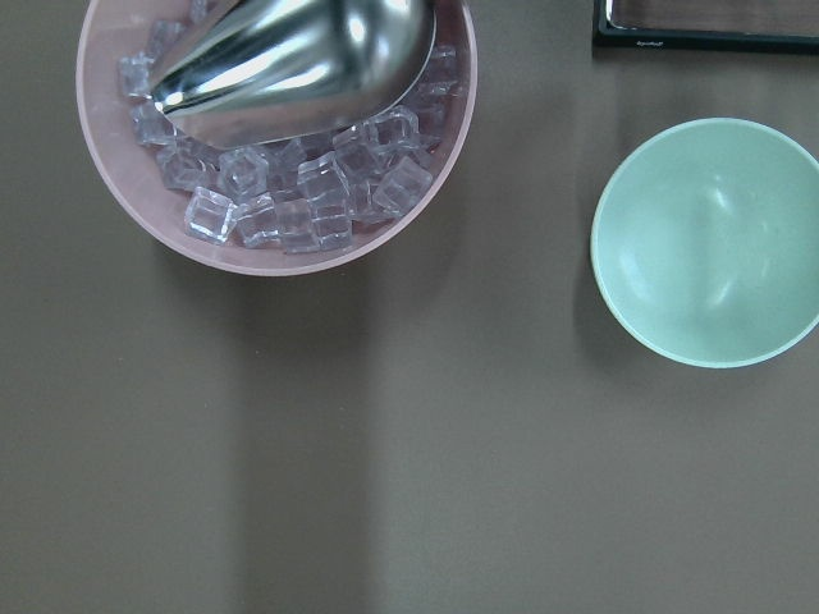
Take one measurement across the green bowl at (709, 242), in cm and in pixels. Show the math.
Real size ≈ 13.6 cm
Opposite edges: (704, 119), (704, 366)
Size in pixels = 366 - 119 = 247 px
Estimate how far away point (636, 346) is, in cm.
37.9
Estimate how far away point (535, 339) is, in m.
0.38
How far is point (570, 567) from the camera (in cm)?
38.1
